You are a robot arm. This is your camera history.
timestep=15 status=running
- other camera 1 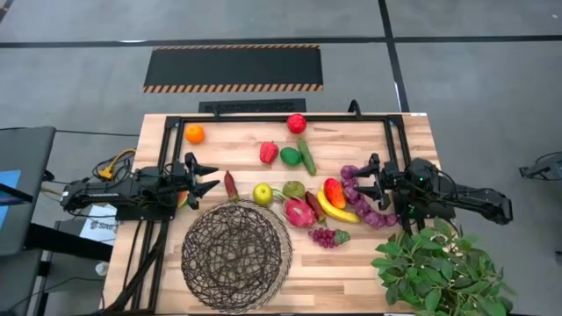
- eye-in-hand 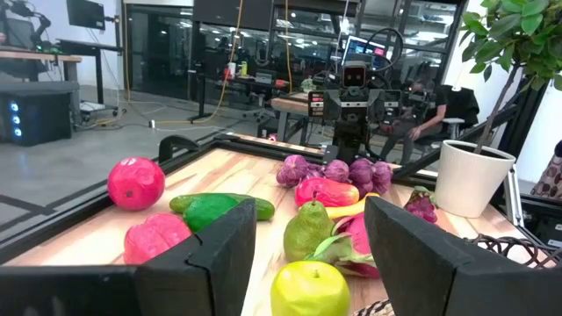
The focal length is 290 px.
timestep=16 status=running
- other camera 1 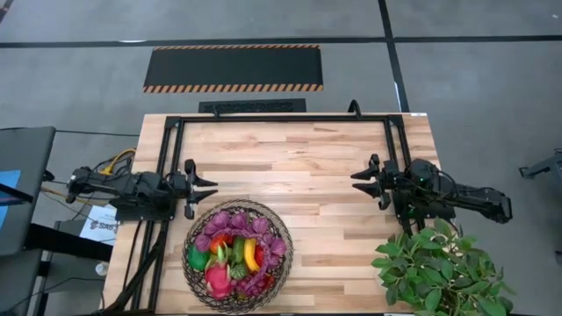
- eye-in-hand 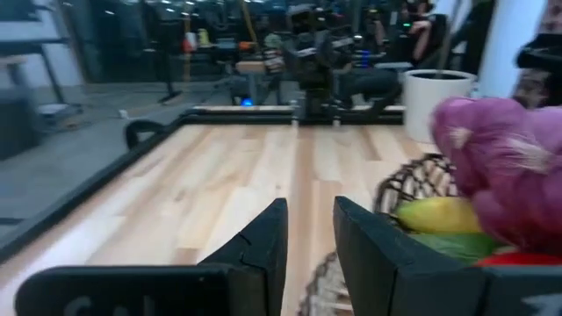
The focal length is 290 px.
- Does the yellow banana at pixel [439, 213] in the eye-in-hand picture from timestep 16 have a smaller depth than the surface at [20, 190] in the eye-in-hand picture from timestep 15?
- Yes.
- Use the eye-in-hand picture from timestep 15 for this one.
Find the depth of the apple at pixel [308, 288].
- 0.8 ft.
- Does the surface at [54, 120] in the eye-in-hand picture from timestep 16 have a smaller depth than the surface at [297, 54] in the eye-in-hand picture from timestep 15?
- Yes.
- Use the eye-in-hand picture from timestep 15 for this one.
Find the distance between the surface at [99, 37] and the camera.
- 12.5 ft.
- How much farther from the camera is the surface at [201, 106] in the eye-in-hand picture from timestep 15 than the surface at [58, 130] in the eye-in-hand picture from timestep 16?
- 4.0 ft.
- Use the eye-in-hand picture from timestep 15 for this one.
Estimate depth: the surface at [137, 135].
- 11.4 ft.
